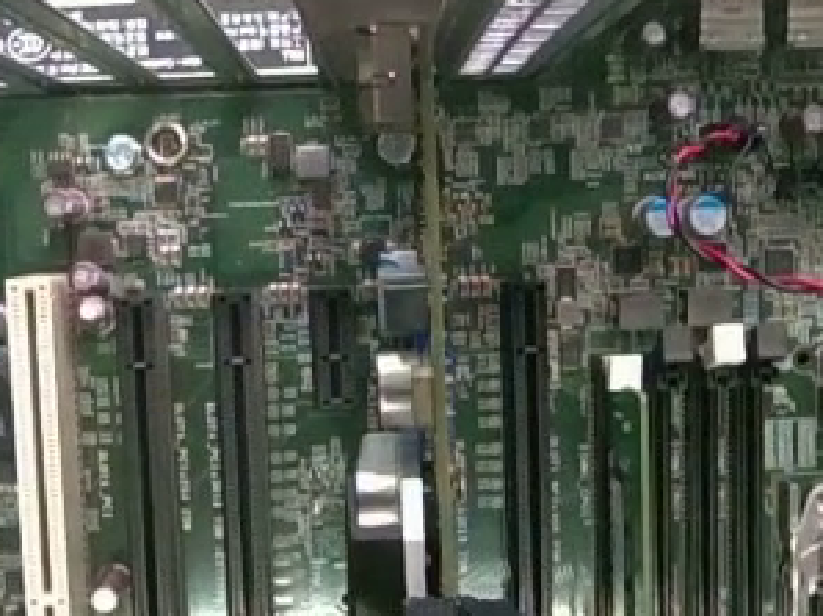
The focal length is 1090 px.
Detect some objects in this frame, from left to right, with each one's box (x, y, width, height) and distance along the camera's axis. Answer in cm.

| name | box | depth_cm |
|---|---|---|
| black RAM slot | [307, 287, 49, 119] | 23.4 |
| blue capacitor | [682, 193, 47, 45] | 23.3 |

